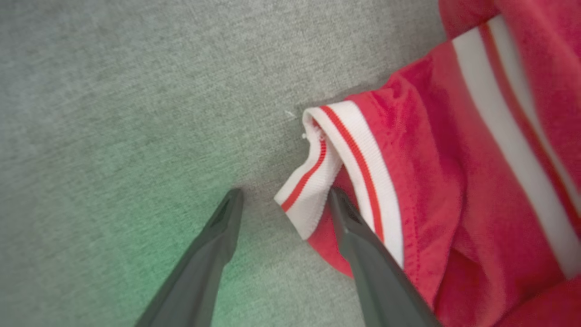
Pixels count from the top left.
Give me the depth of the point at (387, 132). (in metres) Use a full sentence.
In this image, the depth of the point at (387, 132) is roughly 0.085 metres.
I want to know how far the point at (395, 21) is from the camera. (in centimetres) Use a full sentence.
The range from the camera to the point at (395, 21) is 9.6 centimetres.
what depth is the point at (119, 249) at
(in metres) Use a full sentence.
The camera is separated from the point at (119, 249) by 0.090 metres.
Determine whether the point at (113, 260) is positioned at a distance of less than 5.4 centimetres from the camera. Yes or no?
no
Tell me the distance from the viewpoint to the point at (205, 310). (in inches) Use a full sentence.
Relative to the camera, the point at (205, 310) sits at a depth of 2.4 inches.
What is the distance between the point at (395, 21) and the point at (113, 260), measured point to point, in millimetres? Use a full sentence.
A straight line from the point at (395, 21) to the point at (113, 260) would be 159 millimetres long.
